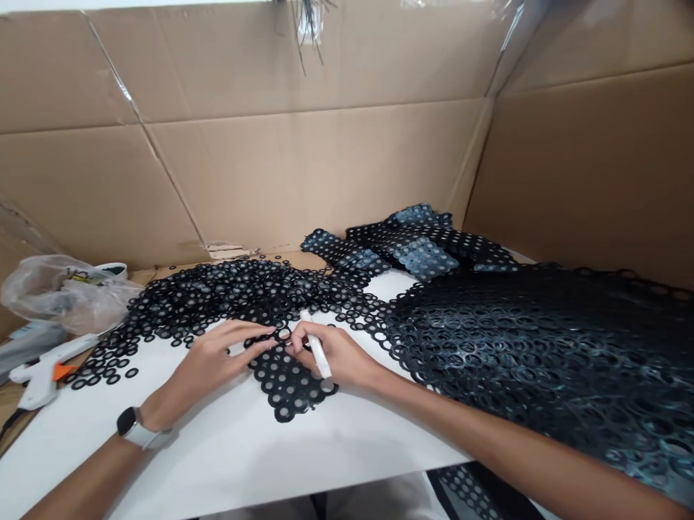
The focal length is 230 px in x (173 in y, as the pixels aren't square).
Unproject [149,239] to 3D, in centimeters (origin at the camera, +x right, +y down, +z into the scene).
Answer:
(-53.5, -7.5, 53.3)

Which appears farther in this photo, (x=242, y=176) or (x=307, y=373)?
(x=242, y=176)

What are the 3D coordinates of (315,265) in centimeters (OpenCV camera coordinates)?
(-8.8, 1.9, 62.1)

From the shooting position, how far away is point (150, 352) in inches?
14.16

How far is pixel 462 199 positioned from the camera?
752mm

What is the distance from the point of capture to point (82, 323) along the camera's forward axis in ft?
1.231

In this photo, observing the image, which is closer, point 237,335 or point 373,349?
point 237,335

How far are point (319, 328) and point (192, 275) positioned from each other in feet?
1.217

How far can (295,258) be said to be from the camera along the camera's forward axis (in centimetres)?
66.0

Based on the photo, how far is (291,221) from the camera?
0.629 meters

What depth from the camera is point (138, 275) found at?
0.541 meters

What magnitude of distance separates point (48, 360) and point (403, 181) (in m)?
0.891

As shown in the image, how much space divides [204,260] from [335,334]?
51.6cm

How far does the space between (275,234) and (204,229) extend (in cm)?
19.3

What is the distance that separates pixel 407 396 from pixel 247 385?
0.719ft

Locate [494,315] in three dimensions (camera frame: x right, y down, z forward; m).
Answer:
(0.228, 0.117, 0.432)

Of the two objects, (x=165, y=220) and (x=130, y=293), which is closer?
(x=130, y=293)

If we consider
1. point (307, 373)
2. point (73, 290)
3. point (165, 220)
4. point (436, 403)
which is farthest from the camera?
point (165, 220)

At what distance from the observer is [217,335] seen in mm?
284

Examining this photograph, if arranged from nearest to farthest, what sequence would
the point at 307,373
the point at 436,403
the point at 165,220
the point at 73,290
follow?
the point at 436,403 < the point at 307,373 < the point at 73,290 < the point at 165,220

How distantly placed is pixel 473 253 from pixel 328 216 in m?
0.360

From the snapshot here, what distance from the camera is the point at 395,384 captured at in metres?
0.292

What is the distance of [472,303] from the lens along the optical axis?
0.463 meters
